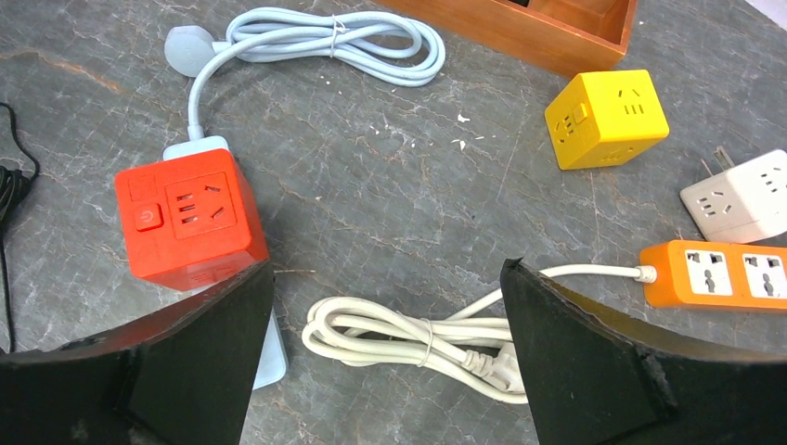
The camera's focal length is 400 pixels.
(1) Test item: indicate whether the wooden tray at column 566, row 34 is located left or right of the gripper.
Solution: right
(2) Where does the white plug at column 736, row 201 sit, left or right, with respect to the gripper?
Solution: right
(3) What depth would a depth sensor at the camera report for the wooden tray, in mm? No need to be exact.
Solution: 329
(4) if the hand moves 80 mm straight ahead, does it still fall short of the white plug at column 736, row 201
Write 1 for yes and 0 for no.
Solution: 1
